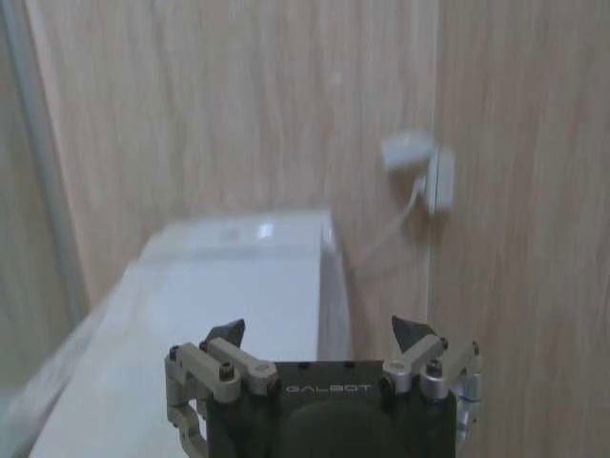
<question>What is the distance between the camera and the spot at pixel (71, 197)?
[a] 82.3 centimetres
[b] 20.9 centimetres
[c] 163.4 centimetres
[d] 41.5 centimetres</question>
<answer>[a]</answer>
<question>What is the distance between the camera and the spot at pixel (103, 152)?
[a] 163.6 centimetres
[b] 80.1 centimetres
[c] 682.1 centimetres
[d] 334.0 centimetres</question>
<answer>[b]</answer>
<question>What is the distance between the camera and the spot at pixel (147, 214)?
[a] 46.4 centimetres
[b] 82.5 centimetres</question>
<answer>[b]</answer>
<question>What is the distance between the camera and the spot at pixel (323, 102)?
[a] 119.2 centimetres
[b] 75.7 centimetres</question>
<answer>[b]</answer>
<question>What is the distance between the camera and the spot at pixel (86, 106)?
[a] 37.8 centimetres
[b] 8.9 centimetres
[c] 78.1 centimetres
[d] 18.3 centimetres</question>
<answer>[c]</answer>
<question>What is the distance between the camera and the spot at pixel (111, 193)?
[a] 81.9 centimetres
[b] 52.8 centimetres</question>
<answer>[a]</answer>
